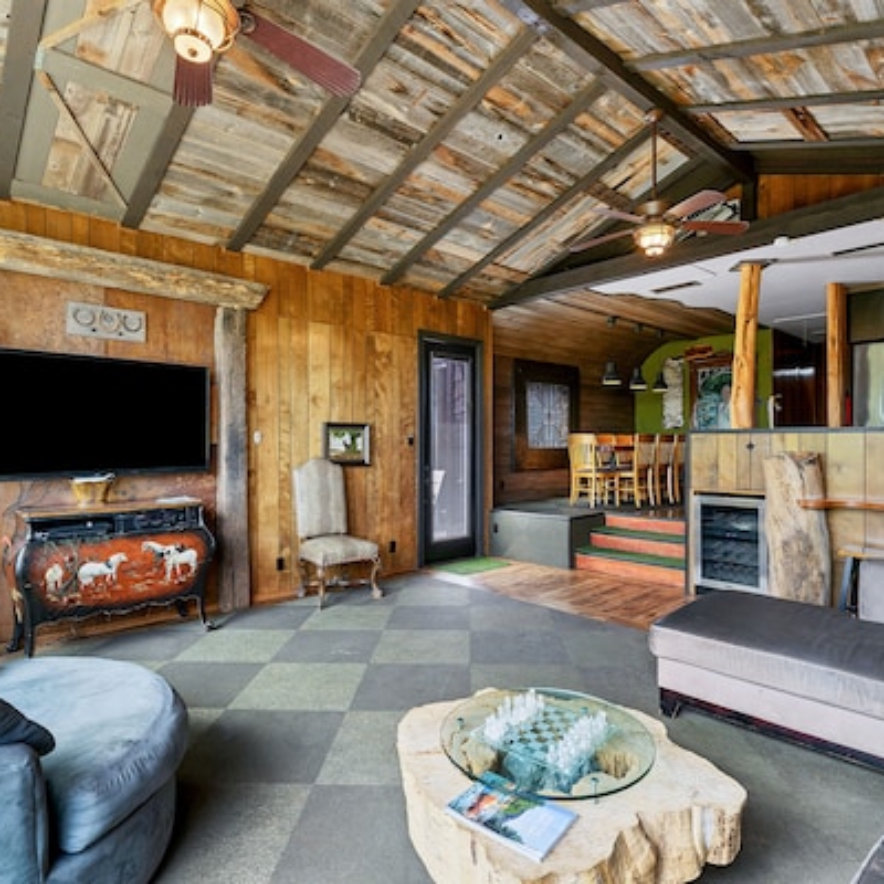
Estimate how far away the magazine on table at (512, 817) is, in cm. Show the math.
Edge pixels: (466, 788), (560, 842)
Real size ≈ 27.8 cm
Apparent size = √((560 − 466)² + (842 − 788)²) = 108 px
Focal length ≈ 560 px
Depth = focal length × real size / apparent size = 560 × 27.8 / 108 = 144.1 cm
